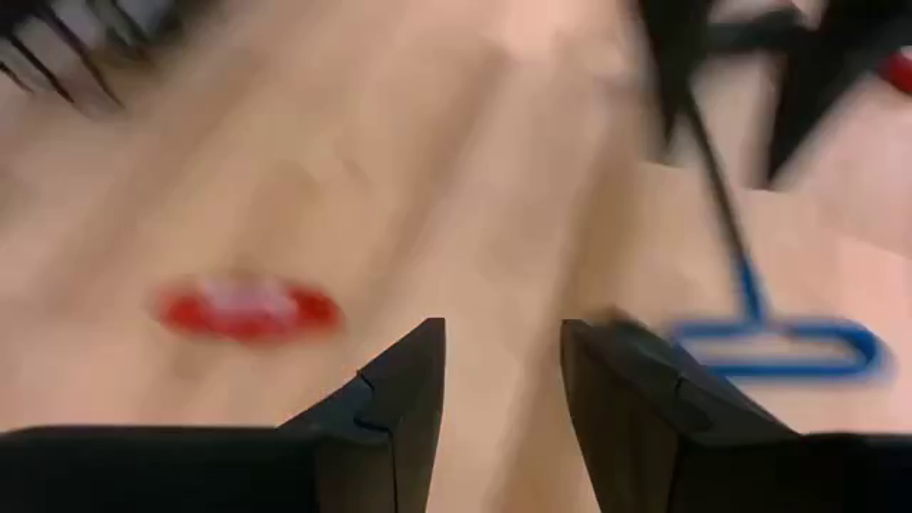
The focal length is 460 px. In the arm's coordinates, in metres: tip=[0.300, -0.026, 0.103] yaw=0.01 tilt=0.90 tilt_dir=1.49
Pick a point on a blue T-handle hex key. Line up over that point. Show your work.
Blue T-handle hex key: pixel (691, 329)
Spot straight below the gripper: (458, 430)
Offset right in the image: about 0.114 m
Offset up in the image: about 0.048 m
Image right, in the arm's axes = (cos(yaw), sin(yaw)) = (cos(0.01), sin(0.01)) = (1.000, 0.010)
Image up, in the arm's axes = (-sin(yaw), cos(yaw)) = (-0.010, 1.000)
Move = offset right * image right + offset up * image up = 0.114 * (1.000, 0.010) + 0.048 * (-0.010, 1.000) = (0.114, 0.049) m
New position = tip + move = (0.300, -0.026) + (0.114, 0.049) = (0.414, 0.023) m
Distance to move = sqrt(0.114^2 + 0.049^2) = 0.124 m
Lined up before moving (within 0.02 m)? 0.124 >= 0.02, so no
